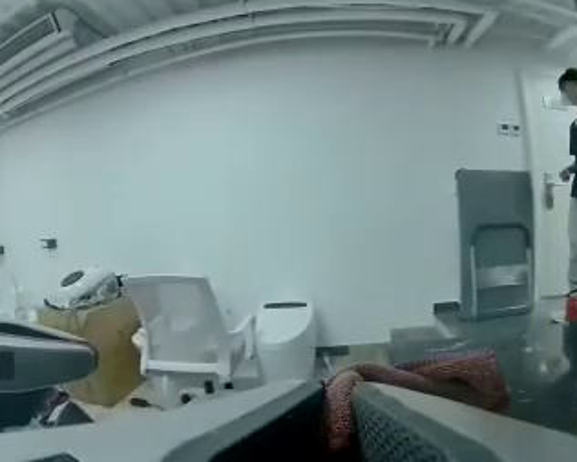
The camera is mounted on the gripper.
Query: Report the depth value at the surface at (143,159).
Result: 230.4cm
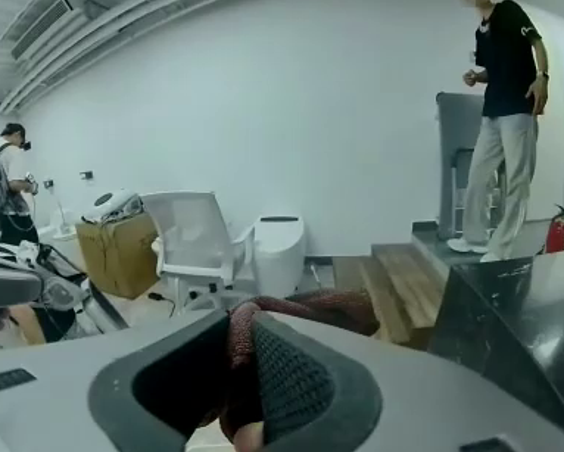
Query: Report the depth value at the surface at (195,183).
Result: 201.3cm
